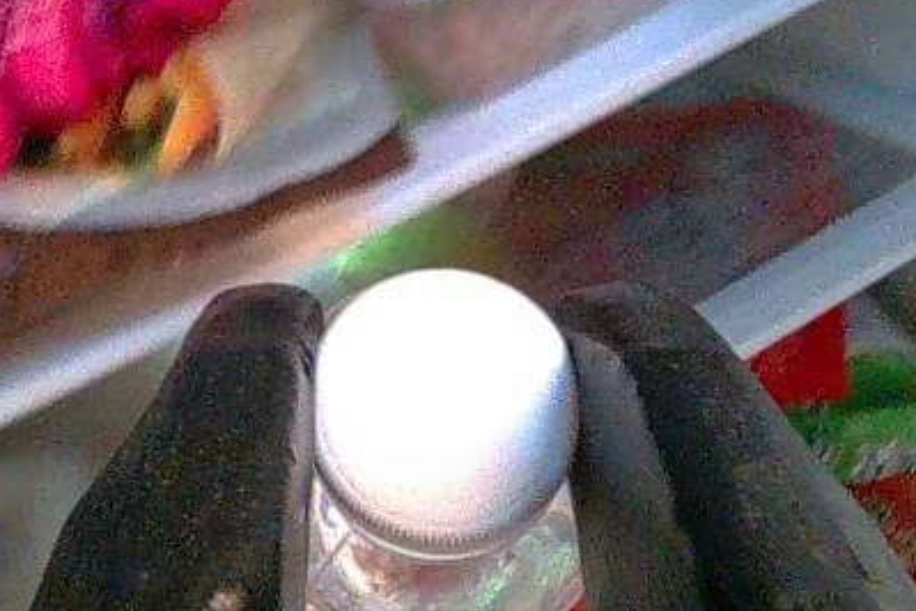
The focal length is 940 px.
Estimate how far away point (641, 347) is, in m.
0.08
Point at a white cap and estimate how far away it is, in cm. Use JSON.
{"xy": [444, 382], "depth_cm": 8.9}
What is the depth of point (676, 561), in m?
0.06
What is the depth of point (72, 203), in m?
0.23
